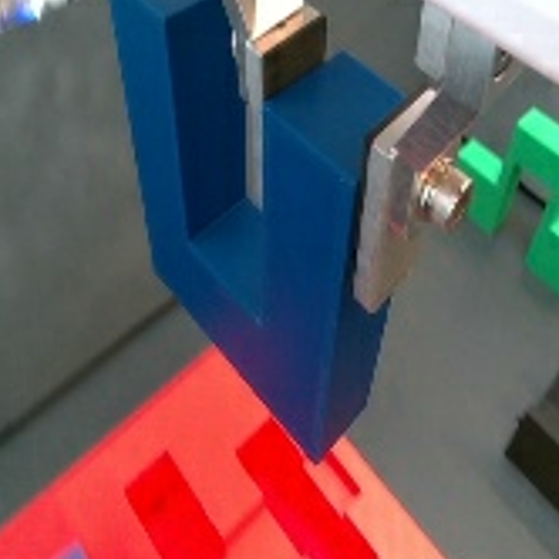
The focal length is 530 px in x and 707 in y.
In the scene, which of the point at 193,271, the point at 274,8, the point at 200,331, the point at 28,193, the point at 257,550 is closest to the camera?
the point at 274,8

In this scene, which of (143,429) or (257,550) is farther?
(143,429)

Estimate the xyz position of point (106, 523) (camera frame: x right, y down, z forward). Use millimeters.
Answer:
(-109, 116, 327)

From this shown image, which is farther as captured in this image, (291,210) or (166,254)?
(166,254)

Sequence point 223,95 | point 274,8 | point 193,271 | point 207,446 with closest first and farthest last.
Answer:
point 274,8, point 223,95, point 193,271, point 207,446

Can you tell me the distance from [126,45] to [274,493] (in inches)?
10.64

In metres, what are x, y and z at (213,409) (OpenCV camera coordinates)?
(-0.046, 0.069, 0.373)

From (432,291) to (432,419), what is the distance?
112 mm

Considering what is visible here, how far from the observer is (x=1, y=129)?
416mm

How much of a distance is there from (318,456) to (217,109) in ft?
0.329

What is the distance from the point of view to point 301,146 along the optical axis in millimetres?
134

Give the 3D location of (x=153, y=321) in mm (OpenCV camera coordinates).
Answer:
(-114, 29, 479)

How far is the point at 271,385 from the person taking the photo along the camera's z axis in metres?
0.197

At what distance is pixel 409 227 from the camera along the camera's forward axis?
0.123 m

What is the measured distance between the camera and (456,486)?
403mm

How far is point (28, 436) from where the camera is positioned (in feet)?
1.373

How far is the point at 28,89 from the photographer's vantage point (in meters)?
0.426

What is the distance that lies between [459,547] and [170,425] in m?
0.223

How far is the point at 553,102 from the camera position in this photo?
58.0 cm

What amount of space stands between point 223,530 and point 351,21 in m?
0.439

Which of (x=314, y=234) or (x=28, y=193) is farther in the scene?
(x=28, y=193)

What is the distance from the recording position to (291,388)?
0.614 feet

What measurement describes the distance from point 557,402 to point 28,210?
45.0cm
